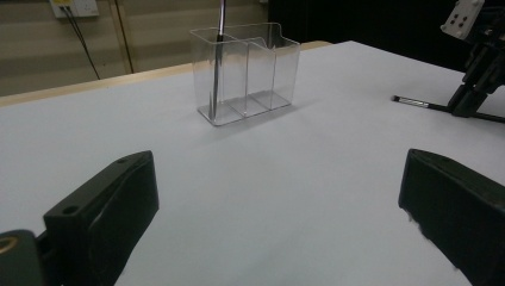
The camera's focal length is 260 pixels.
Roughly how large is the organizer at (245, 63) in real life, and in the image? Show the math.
Actual size ≈ 13.0 cm
Opposite edges: (195, 78), (295, 69)
Size in the image = sqrt((295 - 195)^2 + (78 - 69)^2) = 100 px
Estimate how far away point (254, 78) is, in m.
0.307
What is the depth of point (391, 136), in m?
0.319
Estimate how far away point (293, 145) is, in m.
0.292
